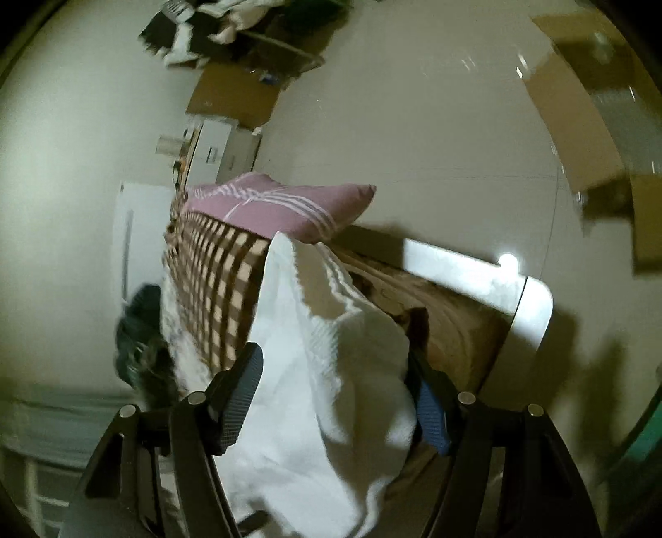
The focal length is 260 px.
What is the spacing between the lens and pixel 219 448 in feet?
0.201

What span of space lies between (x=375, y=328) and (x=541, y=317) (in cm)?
17.5

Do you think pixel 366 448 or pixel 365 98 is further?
pixel 365 98

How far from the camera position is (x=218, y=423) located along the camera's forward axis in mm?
67

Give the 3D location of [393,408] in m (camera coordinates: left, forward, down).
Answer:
(-0.025, 0.090, 0.050)

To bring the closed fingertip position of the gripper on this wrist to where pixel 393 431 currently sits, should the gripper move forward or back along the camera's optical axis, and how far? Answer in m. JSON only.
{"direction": "back", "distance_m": 0.042}

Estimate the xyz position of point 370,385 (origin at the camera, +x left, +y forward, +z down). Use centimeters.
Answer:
(-1.5, 9.2, 4.1)

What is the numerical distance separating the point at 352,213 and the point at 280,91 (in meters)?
1.713

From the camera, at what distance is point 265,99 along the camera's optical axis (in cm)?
135.5

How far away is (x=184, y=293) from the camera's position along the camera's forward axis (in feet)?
1.137

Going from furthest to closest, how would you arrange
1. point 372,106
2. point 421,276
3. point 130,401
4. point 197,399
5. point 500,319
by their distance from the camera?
point 130,401
point 372,106
point 421,276
point 500,319
point 197,399

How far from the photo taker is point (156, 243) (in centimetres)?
154.7

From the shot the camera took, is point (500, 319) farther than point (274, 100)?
No

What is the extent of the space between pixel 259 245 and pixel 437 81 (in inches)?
29.63

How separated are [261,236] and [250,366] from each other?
0.430ft

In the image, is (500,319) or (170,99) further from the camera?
(170,99)

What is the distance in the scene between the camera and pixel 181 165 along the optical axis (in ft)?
4.593

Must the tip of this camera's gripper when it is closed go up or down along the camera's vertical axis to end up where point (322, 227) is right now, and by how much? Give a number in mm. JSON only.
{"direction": "up", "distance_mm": 84}

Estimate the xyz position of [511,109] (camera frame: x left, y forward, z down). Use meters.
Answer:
(-0.422, 0.377, -0.399)

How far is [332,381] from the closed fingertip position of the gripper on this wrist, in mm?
42

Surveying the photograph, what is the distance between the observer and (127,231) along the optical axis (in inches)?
55.34

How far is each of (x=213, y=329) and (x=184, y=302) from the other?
158 mm

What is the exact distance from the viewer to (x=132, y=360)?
462mm

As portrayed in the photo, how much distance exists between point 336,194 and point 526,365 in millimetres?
245

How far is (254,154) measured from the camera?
1.499 meters

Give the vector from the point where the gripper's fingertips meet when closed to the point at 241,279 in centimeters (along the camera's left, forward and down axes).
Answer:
(7.4, 7.3, -3.8)

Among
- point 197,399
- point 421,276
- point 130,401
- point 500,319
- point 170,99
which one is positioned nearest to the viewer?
point 197,399
